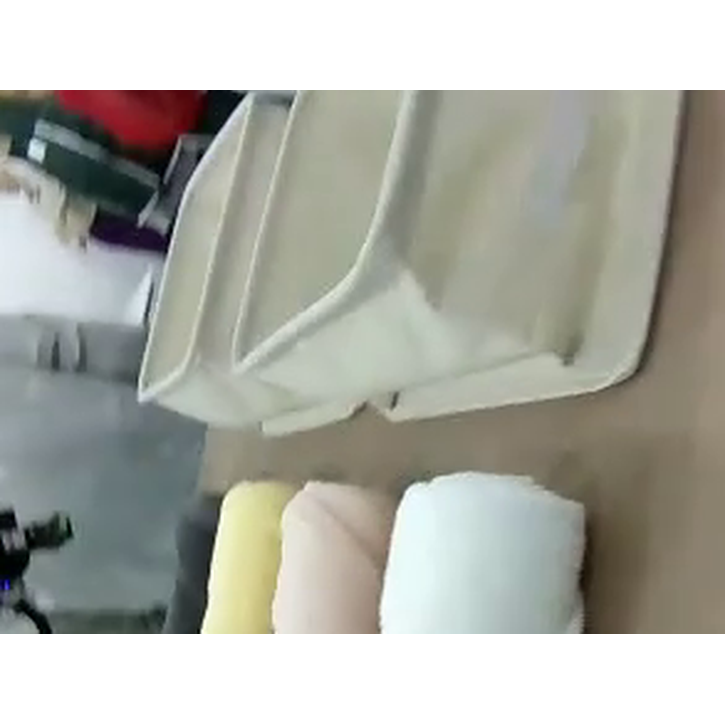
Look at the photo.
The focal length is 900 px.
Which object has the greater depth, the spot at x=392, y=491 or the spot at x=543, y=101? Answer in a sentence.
Of the spot at x=392, y=491 and the spot at x=543, y=101, the one with the larger depth is the spot at x=392, y=491.
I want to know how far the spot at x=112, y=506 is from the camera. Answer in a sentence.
The camera is separated from the spot at x=112, y=506 by 1.268 m.
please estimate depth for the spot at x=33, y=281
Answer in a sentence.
In this image, the depth of the spot at x=33, y=281 is roughly 4.376 m.
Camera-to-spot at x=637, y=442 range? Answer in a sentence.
The scene depth at the spot at x=637, y=442 is 0.363 m.
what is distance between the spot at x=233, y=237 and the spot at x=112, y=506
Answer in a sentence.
From the spot at x=233, y=237 to the spot at x=112, y=506 it is 0.754 m.
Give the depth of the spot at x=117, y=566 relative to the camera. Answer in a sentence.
Seen from the camera, the spot at x=117, y=566 lies at a depth of 1.268 m.
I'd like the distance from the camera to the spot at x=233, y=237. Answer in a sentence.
Along the camera's viewing axis, the spot at x=233, y=237 is 0.631 m out.
